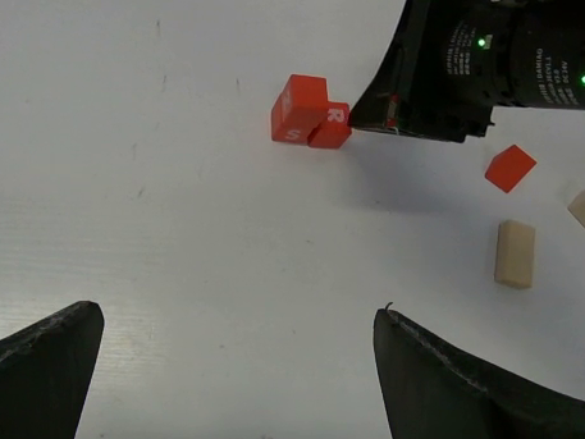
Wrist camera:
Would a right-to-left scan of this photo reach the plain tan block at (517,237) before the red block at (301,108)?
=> yes
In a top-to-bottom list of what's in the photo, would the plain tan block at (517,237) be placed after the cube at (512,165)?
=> yes
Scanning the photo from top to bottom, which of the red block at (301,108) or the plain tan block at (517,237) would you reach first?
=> the red block
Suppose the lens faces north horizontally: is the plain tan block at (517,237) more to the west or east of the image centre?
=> east
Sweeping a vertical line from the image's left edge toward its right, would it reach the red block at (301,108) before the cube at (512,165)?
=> yes
